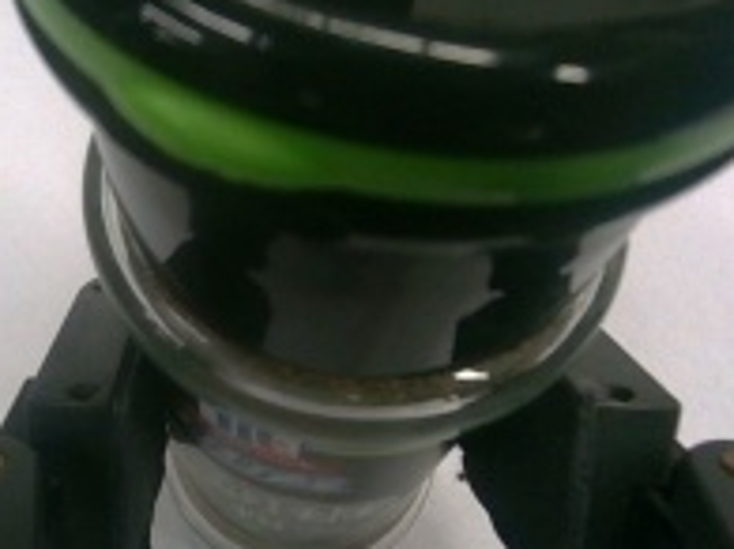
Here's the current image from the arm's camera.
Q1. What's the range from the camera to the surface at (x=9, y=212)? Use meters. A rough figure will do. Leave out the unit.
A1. 0.14

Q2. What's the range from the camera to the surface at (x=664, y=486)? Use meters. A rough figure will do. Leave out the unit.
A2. 0.08

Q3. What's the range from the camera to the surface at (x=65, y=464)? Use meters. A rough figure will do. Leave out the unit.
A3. 0.07

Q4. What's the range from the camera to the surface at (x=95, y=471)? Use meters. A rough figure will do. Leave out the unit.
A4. 0.07

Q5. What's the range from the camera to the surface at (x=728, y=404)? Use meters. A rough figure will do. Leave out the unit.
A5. 0.15

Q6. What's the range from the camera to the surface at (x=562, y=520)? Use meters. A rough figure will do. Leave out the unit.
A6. 0.08

